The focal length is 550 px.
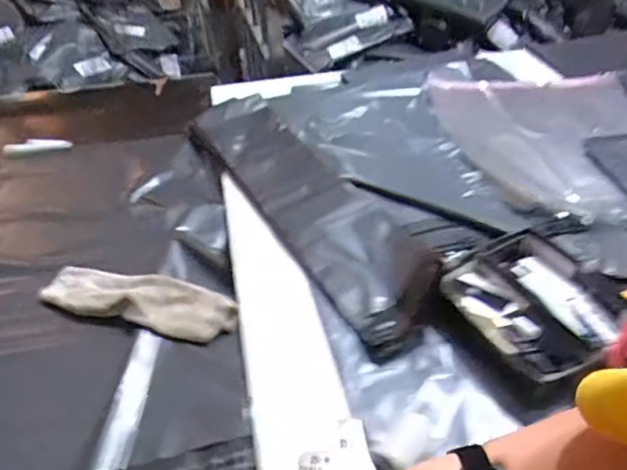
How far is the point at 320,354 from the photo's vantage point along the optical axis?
0.80m

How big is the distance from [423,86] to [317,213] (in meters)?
0.46

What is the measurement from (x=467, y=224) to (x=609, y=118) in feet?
1.37

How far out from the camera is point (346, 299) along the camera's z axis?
0.86m

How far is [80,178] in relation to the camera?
1.22 metres

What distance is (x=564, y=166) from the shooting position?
3.369 feet

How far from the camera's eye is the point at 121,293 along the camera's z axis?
2.950 feet

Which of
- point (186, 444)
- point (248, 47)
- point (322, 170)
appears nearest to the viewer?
point (186, 444)

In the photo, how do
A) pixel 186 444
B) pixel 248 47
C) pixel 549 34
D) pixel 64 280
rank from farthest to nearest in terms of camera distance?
pixel 248 47 > pixel 549 34 > pixel 64 280 > pixel 186 444

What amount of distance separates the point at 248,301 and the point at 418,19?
162.6 cm

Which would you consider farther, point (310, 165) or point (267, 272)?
point (310, 165)

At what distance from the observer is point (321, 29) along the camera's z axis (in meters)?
2.23

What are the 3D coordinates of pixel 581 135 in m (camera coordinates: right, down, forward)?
(0.529, -0.197, 1.070)

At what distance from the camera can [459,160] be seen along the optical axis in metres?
1.08

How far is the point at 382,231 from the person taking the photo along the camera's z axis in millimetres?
967

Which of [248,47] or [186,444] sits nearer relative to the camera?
[186,444]

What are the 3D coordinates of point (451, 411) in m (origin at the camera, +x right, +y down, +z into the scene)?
(0.175, 0.225, 0.692)

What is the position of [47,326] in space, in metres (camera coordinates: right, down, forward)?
(-0.439, 0.151, 0.912)

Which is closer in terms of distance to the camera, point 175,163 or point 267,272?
point 267,272

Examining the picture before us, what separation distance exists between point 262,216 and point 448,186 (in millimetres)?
356

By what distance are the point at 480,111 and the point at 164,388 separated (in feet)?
2.80

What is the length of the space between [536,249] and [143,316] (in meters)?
0.63

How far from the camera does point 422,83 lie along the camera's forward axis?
128.7 cm
